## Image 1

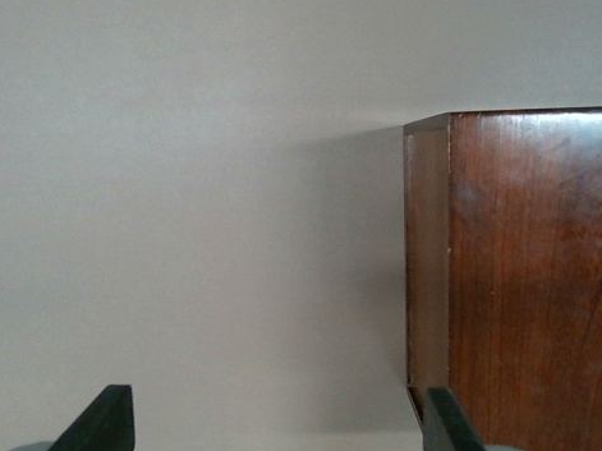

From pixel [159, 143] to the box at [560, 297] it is 47.1 centimeters.
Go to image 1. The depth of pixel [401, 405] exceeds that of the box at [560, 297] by 24.0 centimeters.
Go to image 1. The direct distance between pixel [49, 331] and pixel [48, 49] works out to 35.8 centimeters.
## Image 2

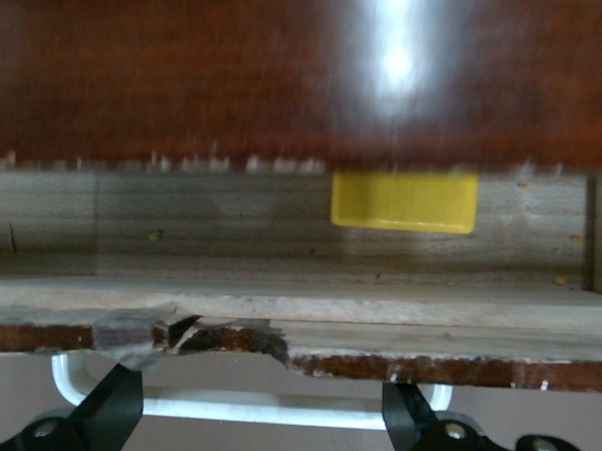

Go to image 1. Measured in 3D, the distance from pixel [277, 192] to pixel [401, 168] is 15.6 centimeters.
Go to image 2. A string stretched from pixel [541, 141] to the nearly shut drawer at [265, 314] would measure 8.6 centimeters.
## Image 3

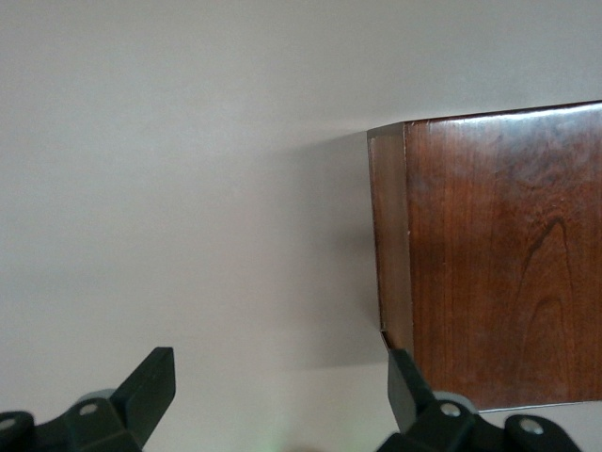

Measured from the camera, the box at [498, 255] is 38.7 centimeters away.
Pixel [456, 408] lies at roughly 10.3 centimeters from the camera.
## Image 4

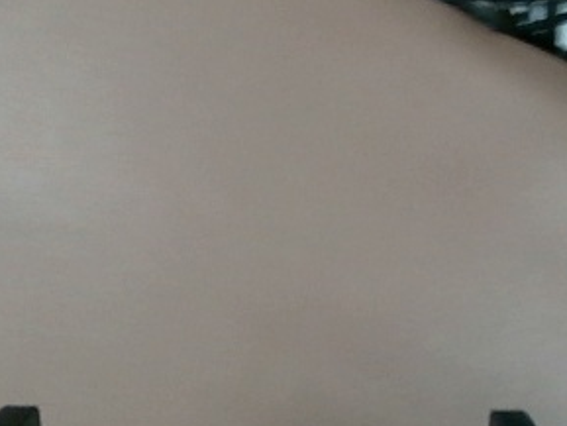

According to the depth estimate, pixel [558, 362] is 45.4 centimeters from the camera.
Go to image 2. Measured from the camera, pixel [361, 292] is 14.1 centimeters away.
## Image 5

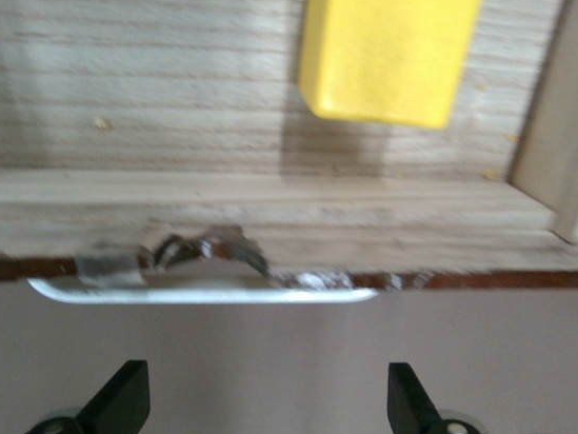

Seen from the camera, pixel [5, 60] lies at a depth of 18.4 centimeters.
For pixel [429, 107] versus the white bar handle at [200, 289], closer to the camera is pixel [429, 107].
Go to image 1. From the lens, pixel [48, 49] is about 60.2 centimeters away.
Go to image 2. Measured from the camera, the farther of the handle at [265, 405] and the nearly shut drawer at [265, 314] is the handle.
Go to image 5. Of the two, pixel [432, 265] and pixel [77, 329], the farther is pixel [77, 329].
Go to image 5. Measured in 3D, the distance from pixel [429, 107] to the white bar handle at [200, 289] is 11.7 centimeters.
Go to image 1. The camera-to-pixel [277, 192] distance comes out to 61.7 centimeters.
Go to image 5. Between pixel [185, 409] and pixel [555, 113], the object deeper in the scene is pixel [185, 409].
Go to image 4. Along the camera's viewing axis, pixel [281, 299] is 44.5 centimeters out.
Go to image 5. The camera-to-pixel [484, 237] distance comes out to 17.2 centimeters.
